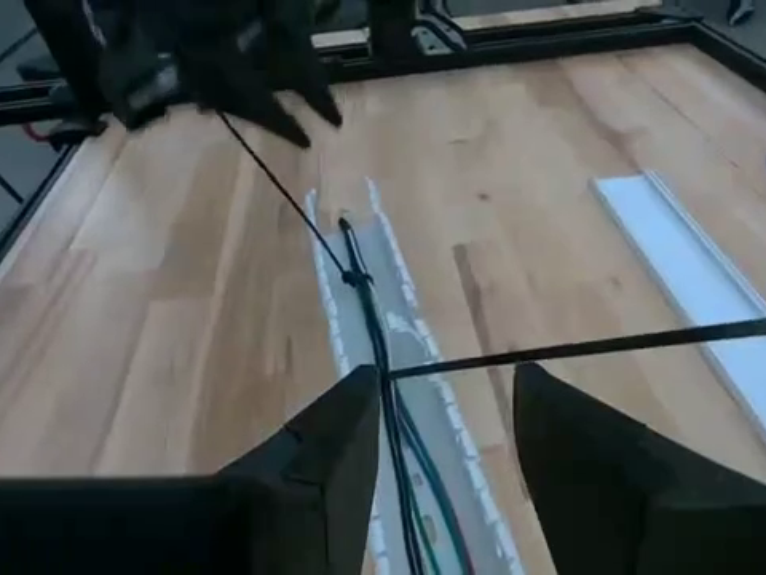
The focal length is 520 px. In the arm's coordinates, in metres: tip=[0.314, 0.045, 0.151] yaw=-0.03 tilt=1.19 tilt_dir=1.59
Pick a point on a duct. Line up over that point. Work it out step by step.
Duct: pixel (433, 424)
Spot straight below the gripper: below the picture
Error right in the picture ~ -0.008 m
Error up in the picture ~ 0.094 m
Picture right, in the arm's axes = (cos(yaw), sin(yaw)) = (cos(-0.03), sin(-0.03)) = (1.000, -0.030)
Picture up, in the arm's axes = (-sin(yaw), cos(yaw)) = (0.030, 1.000)
Move = error right * picture right + error up * picture up = -0.008 * (1.000, -0.030) + 0.094 * (0.030, 1.000) = (-0.005, 0.094) m
Target = tip + move = (0.314, 0.045) + (-0.005, 0.094) = (0.309, 0.139) m
Distance to move = sqrt((-0.005)**2 + 0.094**2) = 0.094 m
Lined up before the move (within 0.02 m)? 0.094 >= 0.02, so no
